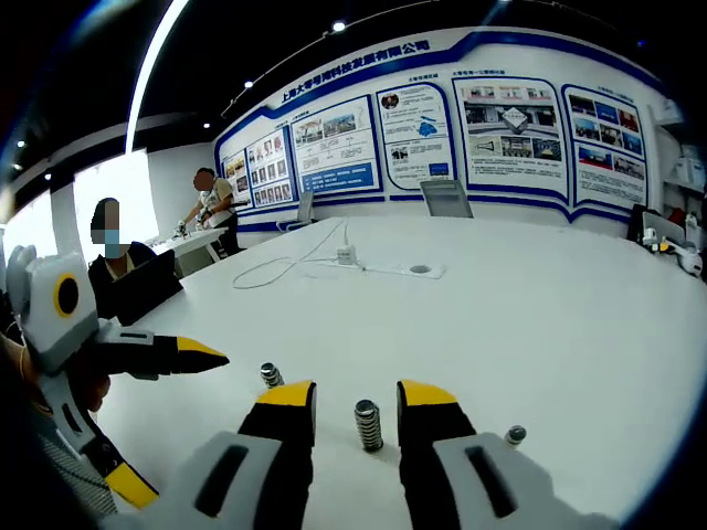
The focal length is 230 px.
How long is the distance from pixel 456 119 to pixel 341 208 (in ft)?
5.247

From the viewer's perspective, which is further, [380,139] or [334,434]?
[380,139]

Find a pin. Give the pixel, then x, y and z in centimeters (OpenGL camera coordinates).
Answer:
(368, 425), at (0.7, -9.5, -12.3)

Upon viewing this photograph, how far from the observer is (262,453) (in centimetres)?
5.1

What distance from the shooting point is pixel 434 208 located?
1290mm

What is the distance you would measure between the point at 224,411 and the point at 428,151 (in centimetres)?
221.4

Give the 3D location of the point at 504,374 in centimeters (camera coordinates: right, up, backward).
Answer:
(14.4, -10.0, -18.0)

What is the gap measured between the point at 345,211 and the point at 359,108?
1192 mm

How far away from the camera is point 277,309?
0.369 m

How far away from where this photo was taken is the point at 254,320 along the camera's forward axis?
0.341 metres

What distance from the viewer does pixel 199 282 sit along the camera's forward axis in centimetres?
56.4

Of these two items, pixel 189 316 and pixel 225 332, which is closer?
pixel 225 332

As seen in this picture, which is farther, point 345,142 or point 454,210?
point 345,142

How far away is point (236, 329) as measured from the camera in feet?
1.051

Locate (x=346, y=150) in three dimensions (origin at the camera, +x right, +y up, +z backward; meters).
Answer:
(-0.122, 1.328, -2.264)

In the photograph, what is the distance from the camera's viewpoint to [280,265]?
59.1 centimetres

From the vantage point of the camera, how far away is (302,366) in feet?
0.787

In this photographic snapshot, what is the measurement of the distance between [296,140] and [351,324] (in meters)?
2.936
